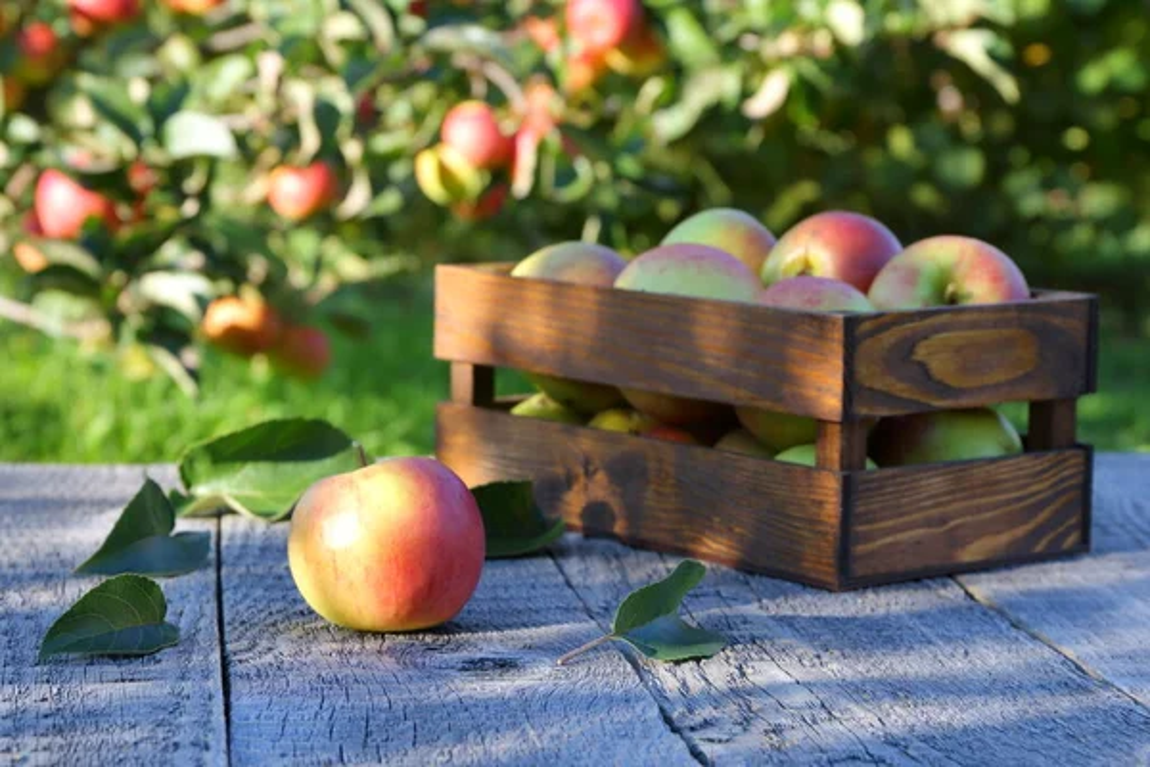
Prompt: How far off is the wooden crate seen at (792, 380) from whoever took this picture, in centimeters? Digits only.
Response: 110.9

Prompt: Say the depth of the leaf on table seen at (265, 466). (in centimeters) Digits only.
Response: 120.3

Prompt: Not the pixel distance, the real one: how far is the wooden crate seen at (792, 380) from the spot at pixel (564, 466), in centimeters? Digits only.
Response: 14.7

